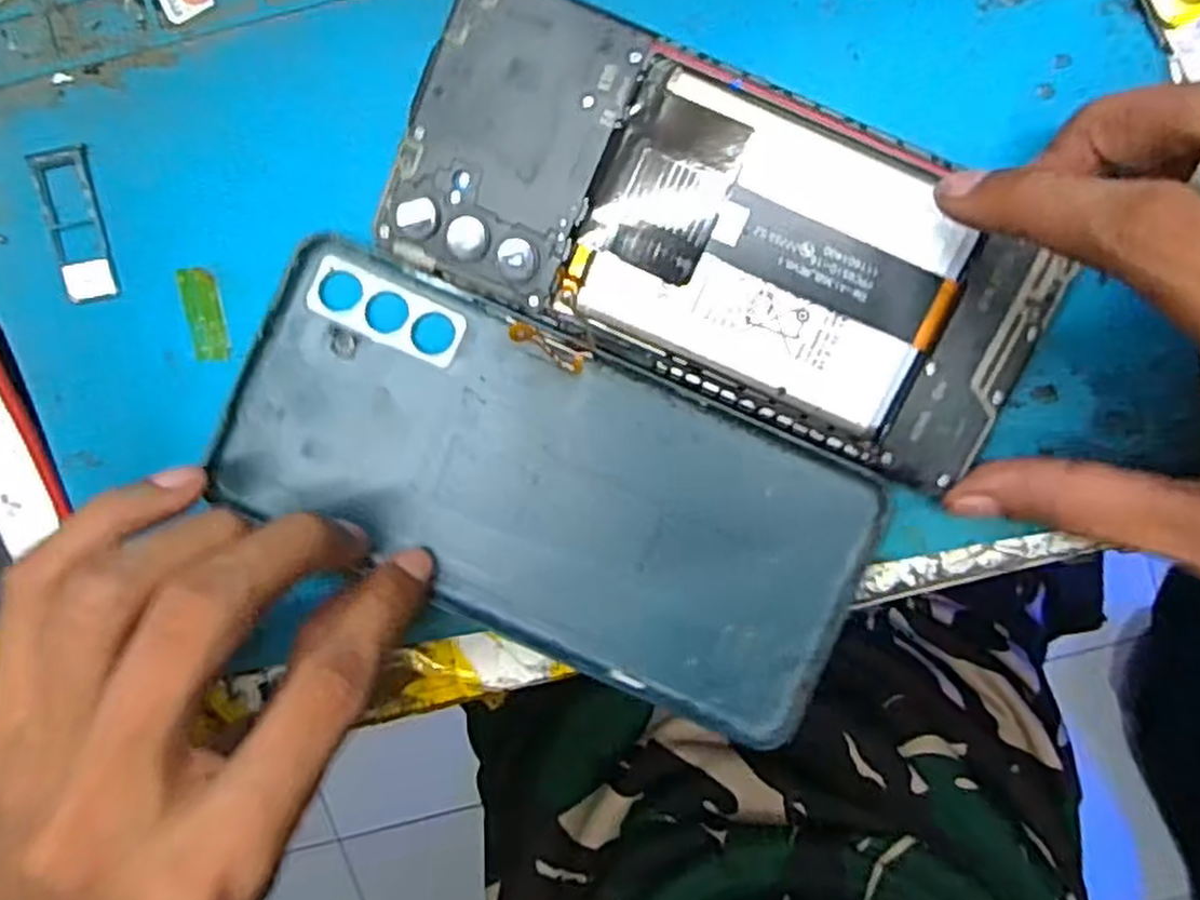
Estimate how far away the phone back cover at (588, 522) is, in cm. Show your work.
Opposite edges: (247, 356), (841, 630)
Physical span: about 16.7 cm
Span in the image = sqrt((841 - 247)^2 + (630 - 356)^2) = 654 px
Focal length: about 820 px
Depth = focal length * physical span / span in the image = 820 * 16.7 / 654 = 20.9 cm
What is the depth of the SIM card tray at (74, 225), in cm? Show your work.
Opposite edges: (56, 151), (95, 302)
Physical span: about 4.1 cm
Span in the image = sqrt((95 - 56)^2 + (302 - 151)^2) = 156 px
Depth = focal length * physical span / span in the image = 820 * 4.1 / 156 = 21.6 cm
